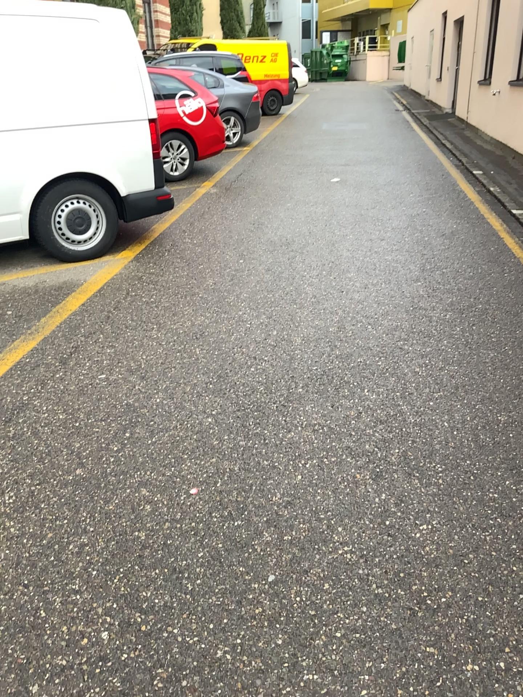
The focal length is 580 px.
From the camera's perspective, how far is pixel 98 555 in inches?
77.1

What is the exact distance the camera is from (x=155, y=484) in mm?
2301

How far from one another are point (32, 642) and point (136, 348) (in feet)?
6.25

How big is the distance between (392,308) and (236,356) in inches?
49.4

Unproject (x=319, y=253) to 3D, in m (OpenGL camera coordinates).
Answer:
(0.49, 0.74, -4.88)

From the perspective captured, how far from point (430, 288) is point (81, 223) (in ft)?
9.10

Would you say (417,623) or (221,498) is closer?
(417,623)

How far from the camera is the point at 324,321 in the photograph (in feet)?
12.3

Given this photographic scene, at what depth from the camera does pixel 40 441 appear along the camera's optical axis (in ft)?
8.40

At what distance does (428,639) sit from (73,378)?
2.13 m

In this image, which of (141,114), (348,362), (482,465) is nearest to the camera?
(482,465)

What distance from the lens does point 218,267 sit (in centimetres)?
464

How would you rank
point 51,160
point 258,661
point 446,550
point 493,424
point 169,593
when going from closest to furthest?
point 258,661 < point 169,593 < point 446,550 < point 493,424 < point 51,160

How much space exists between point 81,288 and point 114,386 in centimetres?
155

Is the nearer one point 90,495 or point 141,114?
point 90,495

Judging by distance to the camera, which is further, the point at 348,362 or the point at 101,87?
the point at 101,87

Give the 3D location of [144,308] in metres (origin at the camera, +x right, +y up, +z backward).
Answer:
(-0.79, 0.23, -3.95)

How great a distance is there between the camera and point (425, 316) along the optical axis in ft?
12.5

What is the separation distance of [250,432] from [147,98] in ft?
11.0

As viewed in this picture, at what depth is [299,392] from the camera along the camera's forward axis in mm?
2938

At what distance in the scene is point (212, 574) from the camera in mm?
1883

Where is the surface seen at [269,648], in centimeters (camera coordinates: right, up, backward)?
(3, -88, -165)

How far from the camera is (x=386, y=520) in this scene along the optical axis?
211cm
